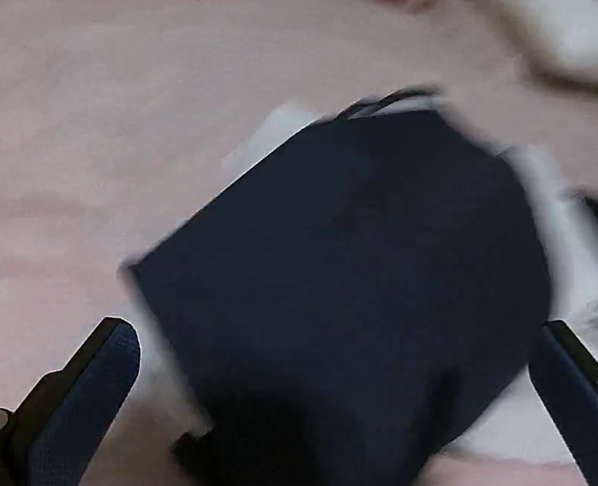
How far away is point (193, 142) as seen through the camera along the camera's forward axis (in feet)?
1.29

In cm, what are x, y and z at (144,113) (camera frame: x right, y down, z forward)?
(-14.8, -11.9, 40.7)

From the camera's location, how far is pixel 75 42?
492mm

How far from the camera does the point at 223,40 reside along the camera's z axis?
599mm

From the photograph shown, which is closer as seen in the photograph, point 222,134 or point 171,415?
point 171,415

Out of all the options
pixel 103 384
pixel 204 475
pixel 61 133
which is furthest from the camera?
pixel 61 133

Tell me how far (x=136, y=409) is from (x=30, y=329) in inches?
2.72

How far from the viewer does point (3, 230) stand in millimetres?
250

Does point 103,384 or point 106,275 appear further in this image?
point 106,275

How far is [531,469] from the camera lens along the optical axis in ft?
0.72

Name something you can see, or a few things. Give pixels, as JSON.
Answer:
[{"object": "navy-and-white garment", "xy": [356, 288]}]

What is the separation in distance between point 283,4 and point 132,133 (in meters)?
0.58

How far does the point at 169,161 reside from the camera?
36.2 centimetres

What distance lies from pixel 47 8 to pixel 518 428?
2.479 feet

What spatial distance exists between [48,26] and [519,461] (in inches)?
27.07

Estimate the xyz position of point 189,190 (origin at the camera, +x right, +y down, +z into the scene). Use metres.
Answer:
(-0.084, -0.039, 0.342)

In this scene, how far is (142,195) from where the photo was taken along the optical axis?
32.0 cm

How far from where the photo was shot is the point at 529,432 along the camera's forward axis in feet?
0.73
